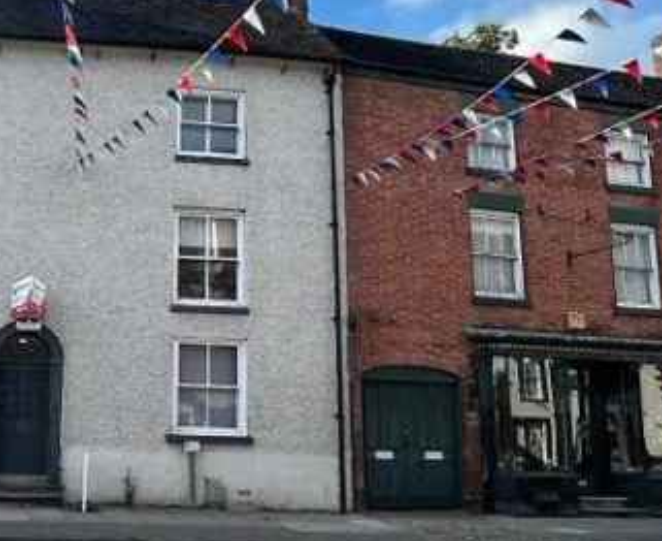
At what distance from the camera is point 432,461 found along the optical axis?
58.0ft

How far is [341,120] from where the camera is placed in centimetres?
1883

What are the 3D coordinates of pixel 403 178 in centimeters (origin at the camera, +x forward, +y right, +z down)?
(1902, 144, -190)

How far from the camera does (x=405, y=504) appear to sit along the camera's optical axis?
1725 cm

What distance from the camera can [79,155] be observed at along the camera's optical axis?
53.9 feet

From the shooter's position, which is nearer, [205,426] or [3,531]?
[3,531]

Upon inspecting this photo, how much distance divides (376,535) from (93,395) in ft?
19.2

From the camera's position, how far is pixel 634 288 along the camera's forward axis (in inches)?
826

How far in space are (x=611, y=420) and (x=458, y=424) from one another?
12.8 feet

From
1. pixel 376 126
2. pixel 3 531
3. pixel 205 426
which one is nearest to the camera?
pixel 3 531

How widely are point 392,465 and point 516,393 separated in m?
3.27

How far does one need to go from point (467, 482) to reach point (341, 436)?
2924mm

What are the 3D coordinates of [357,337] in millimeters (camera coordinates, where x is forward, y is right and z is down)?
(17554, 491, 1387)

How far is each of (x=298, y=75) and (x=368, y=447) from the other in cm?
794

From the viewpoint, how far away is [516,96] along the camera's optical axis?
20.9 meters

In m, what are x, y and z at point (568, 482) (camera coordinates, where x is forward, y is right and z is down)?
(18.35, 4.81, 4.42)

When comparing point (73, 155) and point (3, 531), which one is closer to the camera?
point (3, 531)

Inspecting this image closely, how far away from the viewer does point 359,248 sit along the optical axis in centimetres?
1818

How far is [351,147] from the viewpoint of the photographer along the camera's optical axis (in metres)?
18.8

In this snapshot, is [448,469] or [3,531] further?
[448,469]

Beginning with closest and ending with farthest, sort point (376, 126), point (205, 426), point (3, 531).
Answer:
point (3, 531) → point (205, 426) → point (376, 126)

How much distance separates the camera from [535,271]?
19.8 metres

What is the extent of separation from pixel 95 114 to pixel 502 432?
10.6 metres
